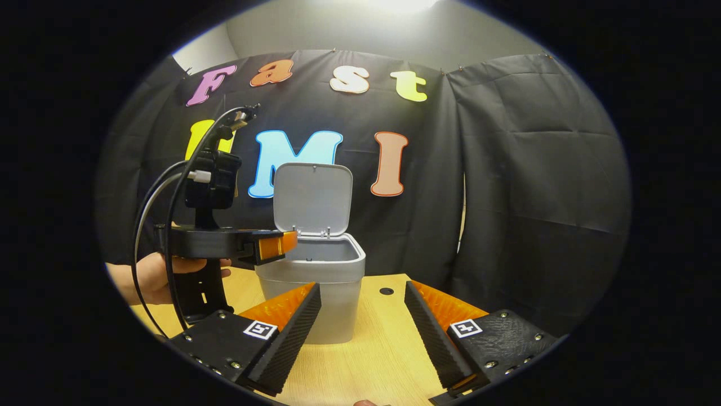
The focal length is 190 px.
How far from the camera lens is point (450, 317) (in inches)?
3.16

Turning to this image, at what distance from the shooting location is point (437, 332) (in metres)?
0.067

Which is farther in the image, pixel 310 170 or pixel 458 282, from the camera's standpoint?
pixel 458 282

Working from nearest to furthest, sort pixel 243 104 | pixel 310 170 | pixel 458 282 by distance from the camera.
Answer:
pixel 310 170
pixel 243 104
pixel 458 282

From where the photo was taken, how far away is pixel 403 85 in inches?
26.95

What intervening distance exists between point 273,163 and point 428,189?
26.14 inches

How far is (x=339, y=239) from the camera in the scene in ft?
1.487

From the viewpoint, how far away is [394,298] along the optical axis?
21.22 inches

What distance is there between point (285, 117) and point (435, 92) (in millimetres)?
775

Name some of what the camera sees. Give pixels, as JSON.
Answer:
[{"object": "cable", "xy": [151, 196]}, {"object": "wooden table", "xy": [372, 361]}]

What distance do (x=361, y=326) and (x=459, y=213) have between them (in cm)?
66.1

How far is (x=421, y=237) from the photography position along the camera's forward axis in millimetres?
800

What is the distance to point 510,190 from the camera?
0.533 metres

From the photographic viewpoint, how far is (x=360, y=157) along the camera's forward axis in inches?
26.52

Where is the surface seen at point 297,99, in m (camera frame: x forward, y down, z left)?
(0.593, -0.525, 0.276)

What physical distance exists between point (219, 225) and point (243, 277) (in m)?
0.264

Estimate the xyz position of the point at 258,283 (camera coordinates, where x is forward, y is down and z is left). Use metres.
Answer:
(0.533, 0.319, 0.391)
